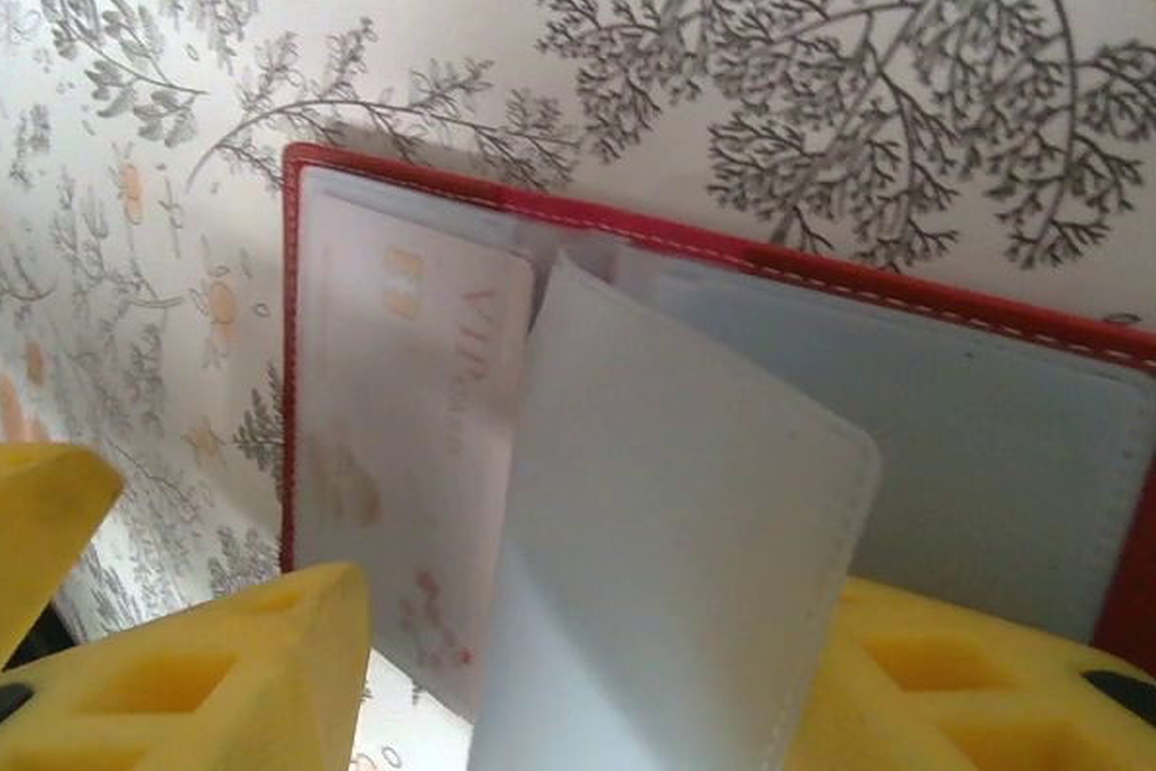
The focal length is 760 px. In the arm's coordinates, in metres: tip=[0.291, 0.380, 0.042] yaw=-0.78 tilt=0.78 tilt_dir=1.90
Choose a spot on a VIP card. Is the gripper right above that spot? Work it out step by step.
VIP card: pixel (392, 403)
Going straight down, the gripper lands at: (579, 577)
Offset right in the picture ≈ -0.057 m
Offset up in the picture ≈ 0.012 m
Picture right, in the arm's axes = (cos(yaw), sin(yaw)) = (cos(-0.78), sin(-0.78)) = (0.711, -0.703)
Picture up, in the arm's axes = (-sin(yaw), cos(yaw)) = (0.703, 0.711)
Move = offset right × picture right + offset up × picture up = -0.057 × (0.711, -0.703) + 0.012 × (0.703, 0.711) = (-0.032, 0.049) m
New position = tip + move = (0.291, 0.380) + (-0.032, 0.049) = (0.259, 0.429) m
Distance to move = √((-0.032)² + 0.049²) = 0.059 m
Lined up (within 0.02 m)? 0.059 ≥ 0.02, so no
